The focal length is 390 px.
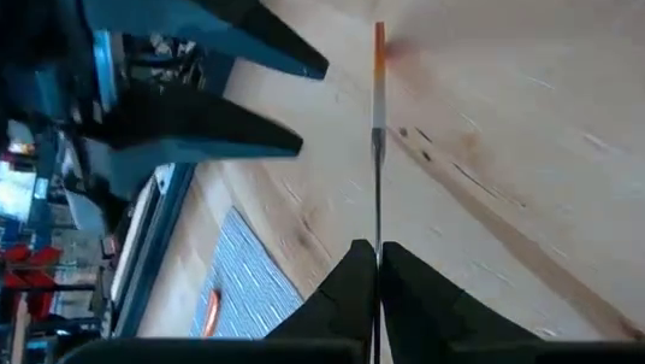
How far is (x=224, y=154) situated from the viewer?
0.553ft

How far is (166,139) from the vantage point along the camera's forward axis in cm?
16.3

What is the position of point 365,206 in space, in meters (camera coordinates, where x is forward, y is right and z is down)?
(0.221, 0.025, 0.014)

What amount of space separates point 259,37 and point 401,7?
0.396 feet

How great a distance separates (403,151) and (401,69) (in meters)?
0.047

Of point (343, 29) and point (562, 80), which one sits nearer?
point (562, 80)

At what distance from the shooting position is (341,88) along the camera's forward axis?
25.7 cm

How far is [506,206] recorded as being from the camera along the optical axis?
153 mm

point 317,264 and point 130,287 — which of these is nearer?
point 317,264

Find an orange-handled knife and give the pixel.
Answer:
(378, 127)

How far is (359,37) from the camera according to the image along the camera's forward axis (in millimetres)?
249

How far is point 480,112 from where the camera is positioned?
6.64 inches

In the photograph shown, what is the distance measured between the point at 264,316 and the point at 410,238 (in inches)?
6.04

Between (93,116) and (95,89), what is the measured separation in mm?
11

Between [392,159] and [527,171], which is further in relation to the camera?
[392,159]

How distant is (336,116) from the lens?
0.840 ft

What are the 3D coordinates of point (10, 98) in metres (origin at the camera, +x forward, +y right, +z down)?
(0.140, -0.107, -0.029)

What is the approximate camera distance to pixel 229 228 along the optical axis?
36.4 cm
